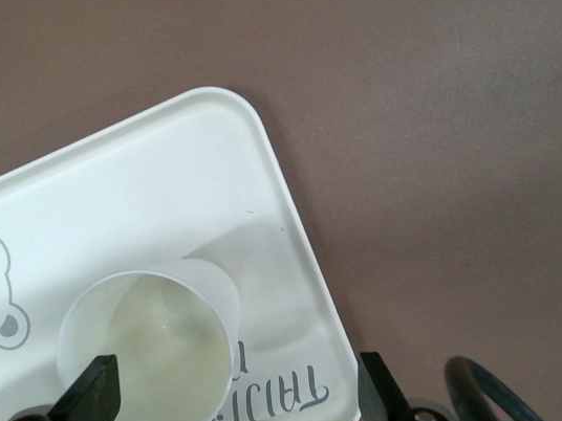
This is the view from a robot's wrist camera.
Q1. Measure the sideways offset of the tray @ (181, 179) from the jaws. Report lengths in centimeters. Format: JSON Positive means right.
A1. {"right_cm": -4}

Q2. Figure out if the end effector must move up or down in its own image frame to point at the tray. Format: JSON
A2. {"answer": "up"}

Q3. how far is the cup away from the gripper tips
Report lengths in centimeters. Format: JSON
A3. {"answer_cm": 10}

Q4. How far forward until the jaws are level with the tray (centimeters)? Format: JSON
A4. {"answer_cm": 9}

